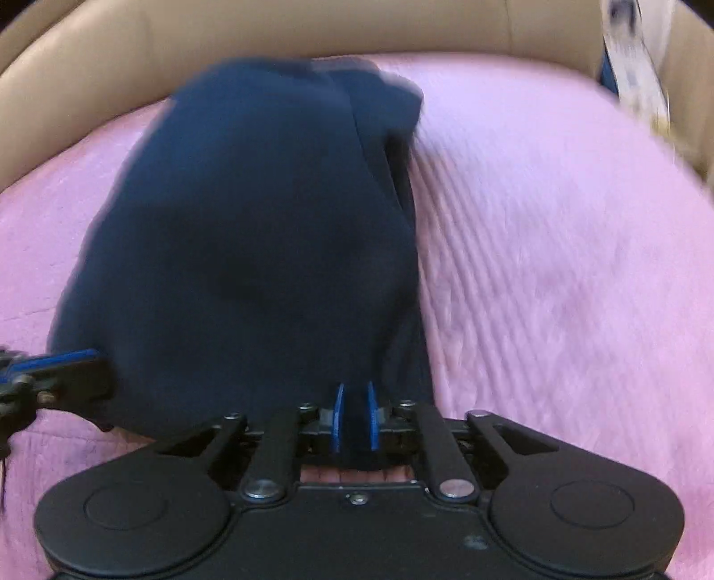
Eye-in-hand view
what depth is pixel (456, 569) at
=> Estimated at 36 mm.
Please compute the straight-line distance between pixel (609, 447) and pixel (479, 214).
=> It's about 198 mm.
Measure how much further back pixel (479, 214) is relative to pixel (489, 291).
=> It's 39 mm farther away.
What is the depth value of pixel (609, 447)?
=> 155 mm from the camera.
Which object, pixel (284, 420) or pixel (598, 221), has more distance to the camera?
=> Pixel (598, 221) sits farther back.
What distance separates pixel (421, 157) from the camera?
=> Approximately 289 mm.
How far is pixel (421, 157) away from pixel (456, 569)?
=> Straight line: 317 mm.
